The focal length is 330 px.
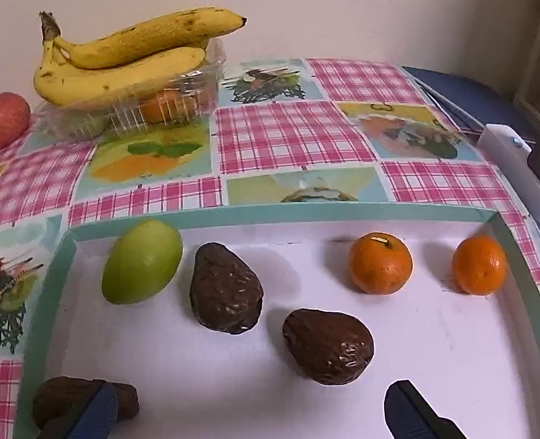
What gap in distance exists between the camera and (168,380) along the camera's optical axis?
148 mm

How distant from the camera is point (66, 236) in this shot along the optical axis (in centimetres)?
17.9

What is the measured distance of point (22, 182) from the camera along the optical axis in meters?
0.26

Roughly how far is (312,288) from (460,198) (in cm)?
15.0

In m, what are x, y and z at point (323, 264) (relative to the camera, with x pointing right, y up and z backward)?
(0.032, -0.026, -0.196)

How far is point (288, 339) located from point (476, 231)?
161 millimetres

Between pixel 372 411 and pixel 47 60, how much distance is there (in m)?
0.39

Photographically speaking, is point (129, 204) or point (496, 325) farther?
point (129, 204)

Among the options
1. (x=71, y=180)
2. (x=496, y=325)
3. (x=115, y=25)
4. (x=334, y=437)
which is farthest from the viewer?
(x=115, y=25)

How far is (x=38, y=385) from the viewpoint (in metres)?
0.13

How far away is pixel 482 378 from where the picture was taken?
14.6 centimetres

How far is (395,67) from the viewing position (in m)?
0.41

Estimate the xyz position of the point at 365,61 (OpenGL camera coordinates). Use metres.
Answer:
(0.133, 0.225, -0.415)

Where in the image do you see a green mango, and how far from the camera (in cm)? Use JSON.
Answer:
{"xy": [142, 262], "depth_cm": 16.0}

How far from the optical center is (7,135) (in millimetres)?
320

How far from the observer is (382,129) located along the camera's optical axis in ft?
0.97

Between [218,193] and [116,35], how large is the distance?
0.21 meters

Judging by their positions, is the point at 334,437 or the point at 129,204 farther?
the point at 129,204
